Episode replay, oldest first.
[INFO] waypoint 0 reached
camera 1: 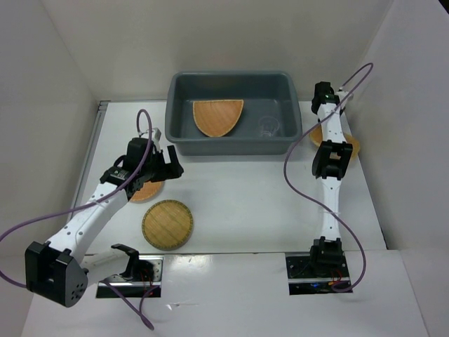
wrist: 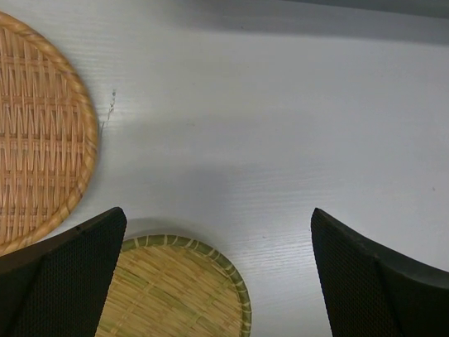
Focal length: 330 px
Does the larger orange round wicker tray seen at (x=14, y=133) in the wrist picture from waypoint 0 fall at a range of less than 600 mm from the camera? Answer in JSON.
{"estimate": true}

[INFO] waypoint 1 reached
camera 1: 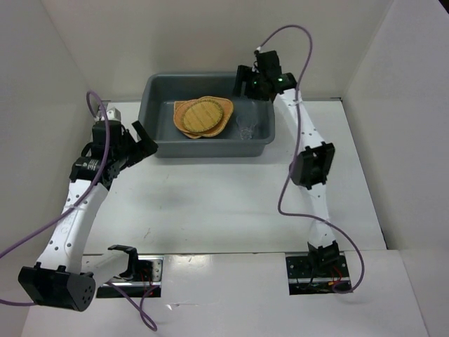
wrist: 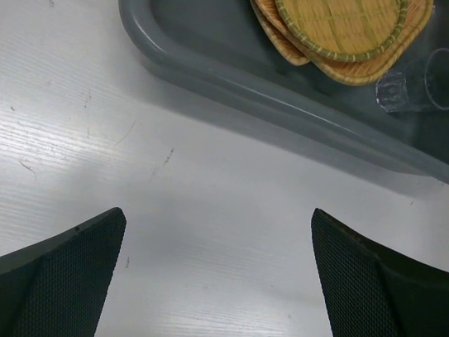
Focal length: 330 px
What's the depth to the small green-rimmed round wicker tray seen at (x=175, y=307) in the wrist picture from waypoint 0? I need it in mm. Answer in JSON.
{"estimate_mm": 290}

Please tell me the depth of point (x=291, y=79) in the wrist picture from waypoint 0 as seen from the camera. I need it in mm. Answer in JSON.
{"estimate_mm": 314}

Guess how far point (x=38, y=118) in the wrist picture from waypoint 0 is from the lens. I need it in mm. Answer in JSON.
{"estimate_mm": 241}

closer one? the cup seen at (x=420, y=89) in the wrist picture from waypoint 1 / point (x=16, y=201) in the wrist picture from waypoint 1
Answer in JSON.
{"estimate": "point (x=16, y=201) in the wrist picture from waypoint 1"}

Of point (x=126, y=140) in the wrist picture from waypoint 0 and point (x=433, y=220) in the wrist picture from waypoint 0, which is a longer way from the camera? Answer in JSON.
{"estimate": "point (x=433, y=220) in the wrist picture from waypoint 0"}

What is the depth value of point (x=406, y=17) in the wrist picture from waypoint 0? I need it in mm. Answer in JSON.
{"estimate_mm": 349}

